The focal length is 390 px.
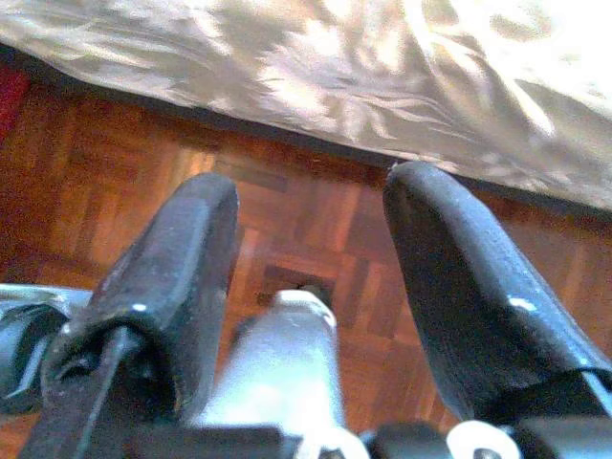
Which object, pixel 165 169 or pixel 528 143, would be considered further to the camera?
pixel 165 169

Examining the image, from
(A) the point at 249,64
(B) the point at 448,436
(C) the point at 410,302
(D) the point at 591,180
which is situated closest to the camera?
(B) the point at 448,436

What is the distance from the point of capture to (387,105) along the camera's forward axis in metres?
0.379

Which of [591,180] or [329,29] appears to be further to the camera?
[591,180]

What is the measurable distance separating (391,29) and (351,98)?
0.097 m

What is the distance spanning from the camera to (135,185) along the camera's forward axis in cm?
70.3

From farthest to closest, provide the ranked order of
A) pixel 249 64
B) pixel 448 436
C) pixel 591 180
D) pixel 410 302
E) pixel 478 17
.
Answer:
pixel 591 180, pixel 249 64, pixel 478 17, pixel 410 302, pixel 448 436

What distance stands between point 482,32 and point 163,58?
28.9 centimetres

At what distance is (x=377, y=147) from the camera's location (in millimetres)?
483

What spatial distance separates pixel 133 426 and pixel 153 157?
70.5cm

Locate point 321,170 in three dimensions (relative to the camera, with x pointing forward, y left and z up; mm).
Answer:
(693, -34, 101)

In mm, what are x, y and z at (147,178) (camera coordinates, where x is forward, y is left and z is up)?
(701, 286, 89)

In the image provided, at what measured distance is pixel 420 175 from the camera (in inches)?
3.33

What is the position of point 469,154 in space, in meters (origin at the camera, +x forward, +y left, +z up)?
(0.444, -0.197, 0.085)

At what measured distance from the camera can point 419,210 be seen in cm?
8.0

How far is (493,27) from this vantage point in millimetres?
281

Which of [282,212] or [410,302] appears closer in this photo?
[410,302]

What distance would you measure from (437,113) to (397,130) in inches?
2.38

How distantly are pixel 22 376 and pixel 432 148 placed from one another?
0.465 m

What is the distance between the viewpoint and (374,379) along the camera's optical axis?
27.68 inches

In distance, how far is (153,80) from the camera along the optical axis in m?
0.427

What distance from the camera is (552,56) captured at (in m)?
0.291

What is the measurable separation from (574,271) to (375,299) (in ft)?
1.244
